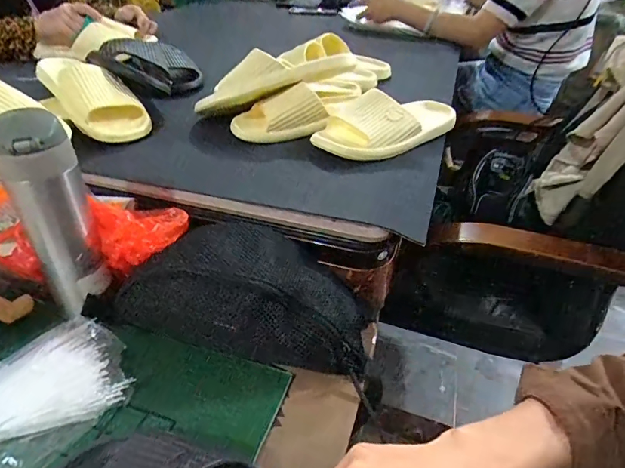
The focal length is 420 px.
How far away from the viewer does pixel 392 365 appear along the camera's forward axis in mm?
1291

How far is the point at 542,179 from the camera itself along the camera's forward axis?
2.795ft

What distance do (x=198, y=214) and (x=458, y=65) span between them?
1.367 meters

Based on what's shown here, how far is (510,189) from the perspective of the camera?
1046mm

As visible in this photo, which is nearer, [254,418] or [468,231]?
[254,418]

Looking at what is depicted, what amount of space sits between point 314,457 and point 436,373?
1004mm

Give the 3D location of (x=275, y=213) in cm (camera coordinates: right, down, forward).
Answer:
(-4.4, -2.4, 49.7)

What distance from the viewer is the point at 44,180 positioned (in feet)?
1.288

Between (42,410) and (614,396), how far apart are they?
47.3cm

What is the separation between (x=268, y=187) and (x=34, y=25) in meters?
0.742

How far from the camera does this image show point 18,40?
3.208 feet

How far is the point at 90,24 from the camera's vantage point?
3.207ft

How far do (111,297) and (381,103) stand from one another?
1.437 feet

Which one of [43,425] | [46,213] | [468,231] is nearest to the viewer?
[43,425]

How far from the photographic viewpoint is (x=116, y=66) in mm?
696

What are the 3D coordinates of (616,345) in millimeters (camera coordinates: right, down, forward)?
(1011, 370, 1408)

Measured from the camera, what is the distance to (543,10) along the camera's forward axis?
1120 millimetres

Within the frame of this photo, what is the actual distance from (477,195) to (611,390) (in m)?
0.828

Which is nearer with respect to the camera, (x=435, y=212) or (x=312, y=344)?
(x=312, y=344)

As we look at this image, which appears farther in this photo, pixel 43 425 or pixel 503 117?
pixel 503 117

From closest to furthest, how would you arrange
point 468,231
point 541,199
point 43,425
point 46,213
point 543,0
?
point 43,425 → point 46,213 → point 468,231 → point 541,199 → point 543,0

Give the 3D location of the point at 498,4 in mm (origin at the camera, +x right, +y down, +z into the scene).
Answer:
(465, -574, 1058)

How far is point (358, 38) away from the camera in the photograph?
4.354 feet
